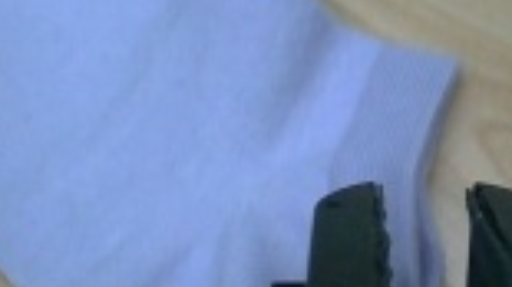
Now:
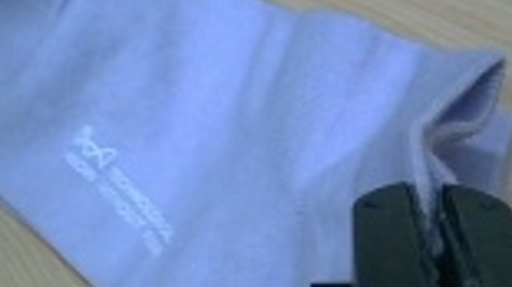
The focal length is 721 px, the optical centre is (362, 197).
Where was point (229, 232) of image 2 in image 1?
[112, 177]
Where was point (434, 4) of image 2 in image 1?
out of view
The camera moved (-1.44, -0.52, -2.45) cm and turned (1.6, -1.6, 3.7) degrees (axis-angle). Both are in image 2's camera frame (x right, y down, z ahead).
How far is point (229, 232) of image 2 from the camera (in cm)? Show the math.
Match in image 1: (112, 177)
Lens distortion: small
Without the rotation = (112, 177) rotated by (-1.6, 1.6, -3.7) degrees = (134, 213)
Disparity in x = 134 − 229 = -95 px
Pixels from centre = 134 − 362 = -228 px
Depth = (focal length × move right − pixels from centre × move ahead) ÷ disparity = (721 × (-1.44) − (-228) × (-2.45)) ÷ (-95) = (-1038.24 − 558.6) ÷ (-95) = -1596.84 ÷ (-95) = 16.8 cm
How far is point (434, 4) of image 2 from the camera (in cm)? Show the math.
Match in image 1: out of view, so can't triangulate
Estimated depth ≈ 19.3 cm
